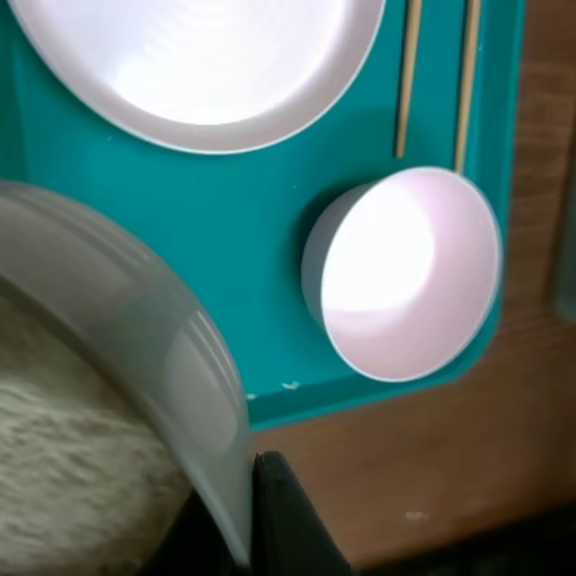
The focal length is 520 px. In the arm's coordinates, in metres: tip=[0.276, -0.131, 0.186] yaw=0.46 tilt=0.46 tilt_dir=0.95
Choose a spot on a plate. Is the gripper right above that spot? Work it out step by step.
Plate: at (213, 74)
Spot straight below the gripper: (97, 270)
Error right in the image ≈ 0.062 m
Error up in the image ≈ 0.098 m
Image right, in the arm's axes = (cos(yaw), sin(yaw)) = (cos(0.46), sin(0.46)) = (0.896, 0.444)
Image up, in the arm's axes = (-sin(yaw), cos(yaw)) = (-0.444, 0.896)
Move = error right × image right + error up × image up = 0.062 × (0.896, 0.444) + 0.098 × (-0.444, 0.896) = (0.012, 0.115) m
New position = tip + move = (0.276, -0.131) + (0.012, 0.115) = (0.288, -0.016) m
Length of the move = √(0.012² + 0.115²) = 0.116 m
Lined up (within 0.02 m)? 0.116 ≥ 0.02, so no
